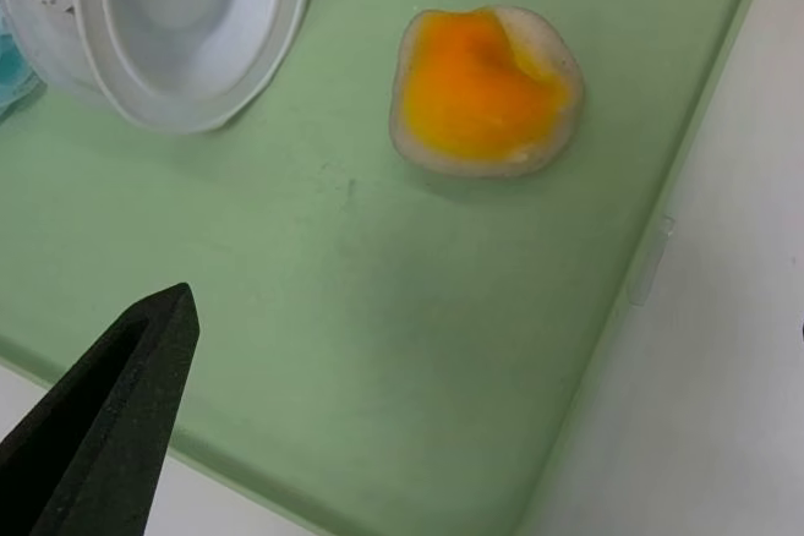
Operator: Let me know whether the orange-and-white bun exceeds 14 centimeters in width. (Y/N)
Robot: N
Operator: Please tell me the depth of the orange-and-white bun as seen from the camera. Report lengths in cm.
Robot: 24.0 centimeters
